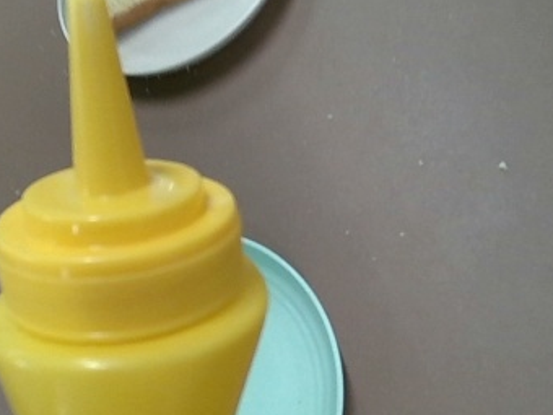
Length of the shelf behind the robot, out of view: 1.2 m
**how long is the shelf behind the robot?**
The shelf behind the robot is 1.2 m long.

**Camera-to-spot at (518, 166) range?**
~14.8 inches

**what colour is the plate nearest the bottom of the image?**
Light teal

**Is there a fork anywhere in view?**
No, no fork visible.

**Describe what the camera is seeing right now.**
A yellow squeeze bottle with a pointed nozzle fills the left side of the view, close to the camera. Behind it on a brownish-grey surface is part of a light teal plate, and a white plate holding what looks like bread is cut off at the top. A few small crumbs are scattered on the surface.

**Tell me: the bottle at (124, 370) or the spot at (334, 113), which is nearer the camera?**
The bottle at (124, 370)

